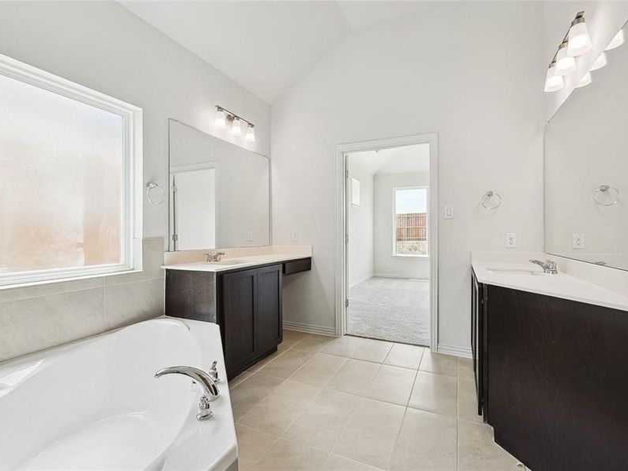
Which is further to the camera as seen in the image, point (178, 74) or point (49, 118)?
point (178, 74)

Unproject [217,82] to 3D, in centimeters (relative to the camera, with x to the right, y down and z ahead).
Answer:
(-91, -143, 282)

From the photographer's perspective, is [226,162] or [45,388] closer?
[45,388]

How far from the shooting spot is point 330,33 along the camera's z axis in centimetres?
305

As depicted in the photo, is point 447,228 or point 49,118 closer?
point 49,118

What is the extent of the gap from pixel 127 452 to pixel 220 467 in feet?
2.97

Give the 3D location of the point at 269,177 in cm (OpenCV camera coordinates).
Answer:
(-53, -69, 357)

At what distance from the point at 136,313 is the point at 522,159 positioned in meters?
3.18

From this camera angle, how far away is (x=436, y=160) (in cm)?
275

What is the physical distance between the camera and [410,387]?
84.3 inches

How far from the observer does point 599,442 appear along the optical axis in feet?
3.52

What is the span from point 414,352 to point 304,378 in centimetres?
112

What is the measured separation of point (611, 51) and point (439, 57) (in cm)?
160

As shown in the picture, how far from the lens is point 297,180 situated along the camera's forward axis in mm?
3415

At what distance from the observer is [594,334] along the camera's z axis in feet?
3.64

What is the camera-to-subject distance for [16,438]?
1.18 meters

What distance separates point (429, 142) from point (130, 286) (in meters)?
2.72

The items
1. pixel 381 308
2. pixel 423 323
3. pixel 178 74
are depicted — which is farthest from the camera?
pixel 381 308

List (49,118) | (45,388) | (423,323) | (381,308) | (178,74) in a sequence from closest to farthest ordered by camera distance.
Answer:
(45,388)
(49,118)
(178,74)
(423,323)
(381,308)

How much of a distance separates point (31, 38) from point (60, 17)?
23cm

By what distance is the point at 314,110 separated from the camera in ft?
10.9

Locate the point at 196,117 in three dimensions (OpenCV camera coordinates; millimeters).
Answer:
(-1018, -1026, 2612)

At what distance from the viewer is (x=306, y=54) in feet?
10.3
